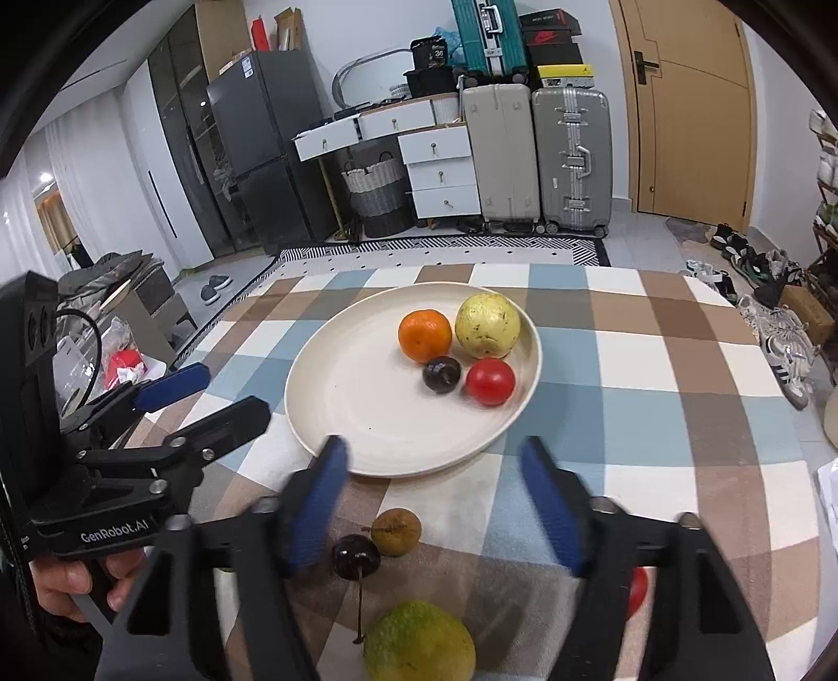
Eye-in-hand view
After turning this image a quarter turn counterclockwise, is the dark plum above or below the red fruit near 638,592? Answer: Below
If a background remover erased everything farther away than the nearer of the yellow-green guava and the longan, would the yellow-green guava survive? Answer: No
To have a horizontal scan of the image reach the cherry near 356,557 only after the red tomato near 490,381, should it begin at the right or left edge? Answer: Right
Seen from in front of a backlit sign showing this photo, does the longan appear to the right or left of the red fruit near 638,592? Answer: Left
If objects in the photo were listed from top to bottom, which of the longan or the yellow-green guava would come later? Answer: The longan
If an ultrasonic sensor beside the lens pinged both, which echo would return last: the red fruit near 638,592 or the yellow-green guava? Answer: The yellow-green guava
